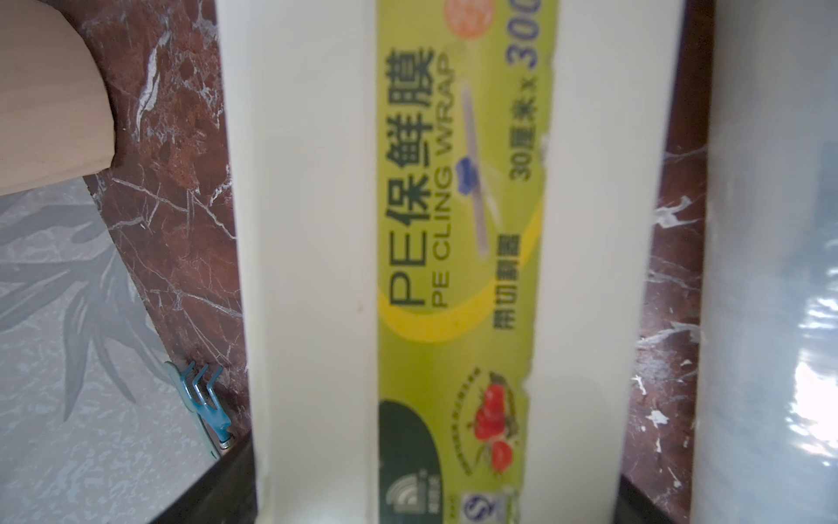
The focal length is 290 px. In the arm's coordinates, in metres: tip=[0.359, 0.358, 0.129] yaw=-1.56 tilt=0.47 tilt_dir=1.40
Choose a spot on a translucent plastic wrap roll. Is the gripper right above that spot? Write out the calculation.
Translucent plastic wrap roll: at (749, 372)
Where the gripper would land: (498, 283)
Gap right in the picture ≈ 0.126 m
Gap up in the picture ≈ -0.020 m
Picture right, in the arm's axes = (cos(yaw), sin(yaw)) = (cos(-1.56), sin(-1.56)) = (0.011, -1.000)
Picture up, in the arm's axes = (-sin(yaw), cos(yaw)) = (1.000, 0.011)
Move = gap right * picture right + gap up * picture up = 0.126 * (0.011, -1.000) + (-0.020) * (1.000, 0.011) = (-0.019, -0.126) m
Goal = tip + move = (0.359, 0.358) + (-0.019, -0.126) = (0.340, 0.232) m
Distance to move = sqrt((-0.019)^2 + (-0.126)^2) = 0.127 m
Lined up (within 0.02 m)? 0.127 >= 0.02, so no
